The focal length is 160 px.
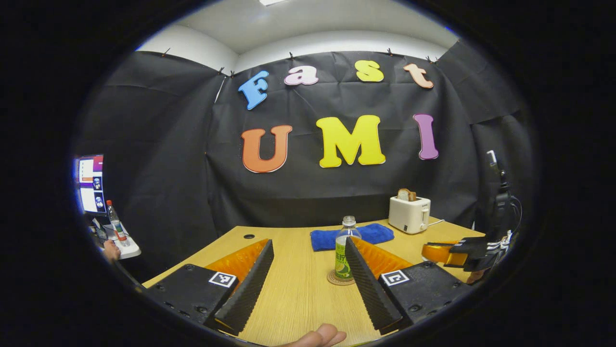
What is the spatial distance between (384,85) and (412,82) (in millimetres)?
202

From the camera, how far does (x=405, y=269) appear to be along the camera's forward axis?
0.211ft

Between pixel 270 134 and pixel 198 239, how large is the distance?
0.785m

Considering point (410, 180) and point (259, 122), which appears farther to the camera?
point (259, 122)

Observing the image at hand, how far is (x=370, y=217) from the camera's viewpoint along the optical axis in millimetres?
694

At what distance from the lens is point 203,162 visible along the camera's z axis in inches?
29.22

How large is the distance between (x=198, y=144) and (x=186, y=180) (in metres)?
0.256

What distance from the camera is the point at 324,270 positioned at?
1.114 feet

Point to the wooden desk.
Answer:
(298, 294)

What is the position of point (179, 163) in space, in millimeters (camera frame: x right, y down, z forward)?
(-687, -75, 597)

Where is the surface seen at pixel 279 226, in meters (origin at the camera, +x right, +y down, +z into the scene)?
(-0.148, 0.302, 0.740)

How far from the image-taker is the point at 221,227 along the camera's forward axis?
2.485 feet

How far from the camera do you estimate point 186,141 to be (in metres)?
0.641

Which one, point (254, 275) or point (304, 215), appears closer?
point (254, 275)

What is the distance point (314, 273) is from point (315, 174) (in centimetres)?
48.8

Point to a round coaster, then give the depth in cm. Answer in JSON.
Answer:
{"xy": [335, 280], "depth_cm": 28.2}

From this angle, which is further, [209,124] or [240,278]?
[209,124]

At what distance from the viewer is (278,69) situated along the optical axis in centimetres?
78.9

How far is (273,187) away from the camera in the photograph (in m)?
0.734
